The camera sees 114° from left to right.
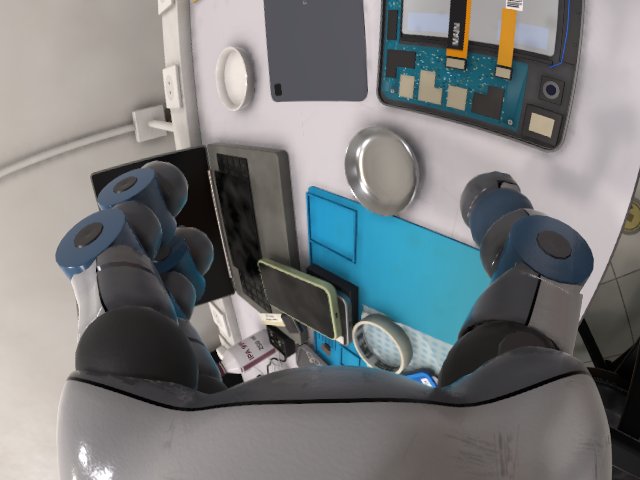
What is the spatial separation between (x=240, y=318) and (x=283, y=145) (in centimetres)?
51.7

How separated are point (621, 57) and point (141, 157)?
100.2 centimetres

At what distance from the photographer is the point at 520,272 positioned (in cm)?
6.5

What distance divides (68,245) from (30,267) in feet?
3.195

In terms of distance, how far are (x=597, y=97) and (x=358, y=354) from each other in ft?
1.296

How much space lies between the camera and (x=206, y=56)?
45.0cm

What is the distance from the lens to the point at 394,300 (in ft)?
1.082

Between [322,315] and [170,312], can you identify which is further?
[322,315]

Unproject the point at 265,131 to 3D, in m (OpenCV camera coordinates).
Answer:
(-0.071, -0.141, 0.400)

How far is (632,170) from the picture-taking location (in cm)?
12.7

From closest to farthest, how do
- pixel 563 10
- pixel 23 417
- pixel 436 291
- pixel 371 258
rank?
pixel 563 10 < pixel 436 291 < pixel 371 258 < pixel 23 417

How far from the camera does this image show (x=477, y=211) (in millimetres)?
95

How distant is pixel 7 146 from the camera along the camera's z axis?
20.56 inches

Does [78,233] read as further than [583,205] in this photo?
No

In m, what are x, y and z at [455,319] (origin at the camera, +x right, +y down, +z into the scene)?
(0.126, 0.074, 0.275)

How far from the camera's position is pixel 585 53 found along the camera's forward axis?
4.87 inches

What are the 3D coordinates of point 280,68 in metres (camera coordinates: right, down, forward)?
(-0.045, -0.196, 0.332)

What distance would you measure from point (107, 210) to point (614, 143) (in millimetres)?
250

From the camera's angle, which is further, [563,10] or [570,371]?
[563,10]

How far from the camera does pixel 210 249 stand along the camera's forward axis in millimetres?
122

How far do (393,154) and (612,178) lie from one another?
0.178 metres

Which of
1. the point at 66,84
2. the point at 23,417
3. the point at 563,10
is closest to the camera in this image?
the point at 563,10

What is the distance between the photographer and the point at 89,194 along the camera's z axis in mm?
741
